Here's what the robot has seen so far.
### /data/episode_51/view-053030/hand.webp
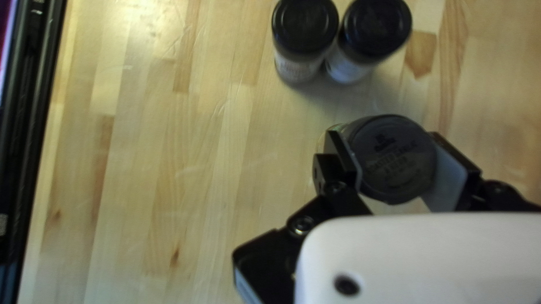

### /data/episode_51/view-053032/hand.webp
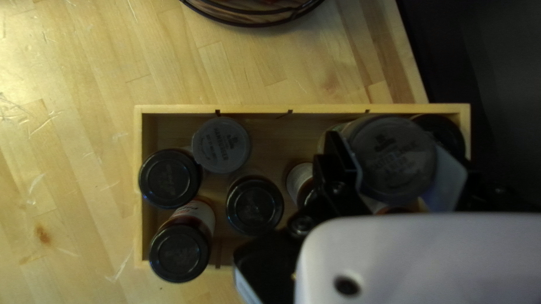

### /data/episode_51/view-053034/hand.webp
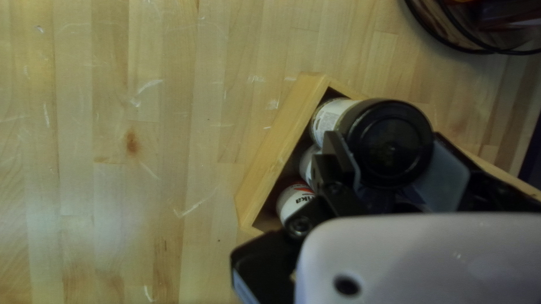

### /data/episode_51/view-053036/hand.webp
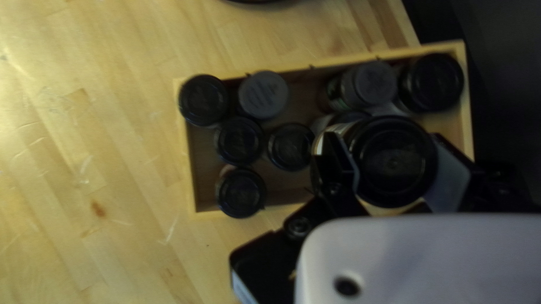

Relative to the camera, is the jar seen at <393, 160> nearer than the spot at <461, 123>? yes
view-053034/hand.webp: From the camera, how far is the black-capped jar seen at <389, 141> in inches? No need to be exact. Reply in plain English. The black-capped jar seen at <389, 141> is at a depth of 6 inches.
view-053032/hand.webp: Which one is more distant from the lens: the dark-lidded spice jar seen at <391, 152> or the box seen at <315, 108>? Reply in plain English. In terms of distance to the camera, between the dark-lidded spice jar seen at <391, 152> and the box seen at <315, 108> the larger belongs to the box.
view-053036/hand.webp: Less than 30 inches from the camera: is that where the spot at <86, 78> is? yes
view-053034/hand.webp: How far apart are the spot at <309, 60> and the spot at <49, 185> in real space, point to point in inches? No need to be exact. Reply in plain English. The distance separating the spot at <309, 60> and the spot at <49, 185> is roughly 11 inches.
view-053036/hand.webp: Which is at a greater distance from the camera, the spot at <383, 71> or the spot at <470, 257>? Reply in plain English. Of the spot at <383, 71> and the spot at <470, 257>, the one with the larger depth is the spot at <383, 71>.
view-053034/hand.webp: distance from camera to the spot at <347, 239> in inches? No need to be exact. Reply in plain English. Relative to the camera, the spot at <347, 239> sits at a depth of 3 inches.
